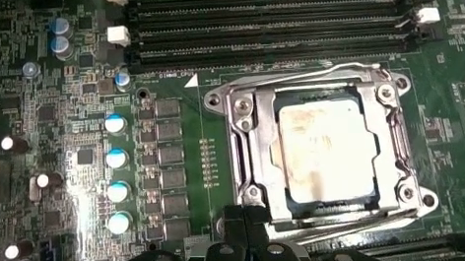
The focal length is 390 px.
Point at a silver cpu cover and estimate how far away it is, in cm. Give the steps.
Location: (318, 138)
Endpoints: (232, 167), (407, 137)
Span in the image = √((407 − 232)² + (167 − 137)²) = 178 px
Real span ≈ 8.3 cm
Distance from the camera = focal length × real span / span in the image = 390 × 8.3 / 178 = 18.2 cm
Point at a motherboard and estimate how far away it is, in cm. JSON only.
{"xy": [137, 108], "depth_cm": 17.7}
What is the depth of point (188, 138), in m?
0.18
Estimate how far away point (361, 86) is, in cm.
18.4
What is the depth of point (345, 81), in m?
0.19
